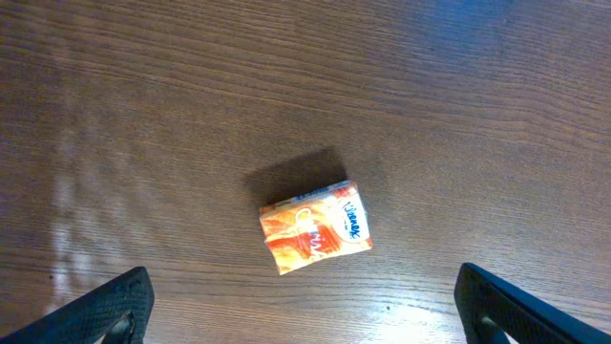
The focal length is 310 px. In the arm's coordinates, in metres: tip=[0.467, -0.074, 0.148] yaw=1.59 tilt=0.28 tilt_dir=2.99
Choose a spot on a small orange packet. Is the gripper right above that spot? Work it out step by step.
Small orange packet: at (315, 225)
Where the gripper would land: (295, 179)
Gap right in the picture ≈ 0.014 m
Gap up in the picture ≈ -0.028 m
Picture right, in the arm's axes = (cos(yaw), sin(yaw)) = (cos(1.59), sin(1.59)) = (-0.019, 1.000)
Picture up, in the arm's axes = (-sin(yaw), cos(yaw)) = (-1.000, -0.019)
Move = gap right × picture right + gap up × picture up = 0.014 × (-0.019, 1.000) + (-0.028) × (-1.000, -0.019) = (0.028, 0.015) m
Target = tip + move = (0.467, -0.074) + (0.028, 0.015) = (0.495, -0.059) m
Length of the move = √(0.028² + 0.015²) = 0.032 m
Lined up (within 0.02 m)? 0.032 ≥ 0.02, so no
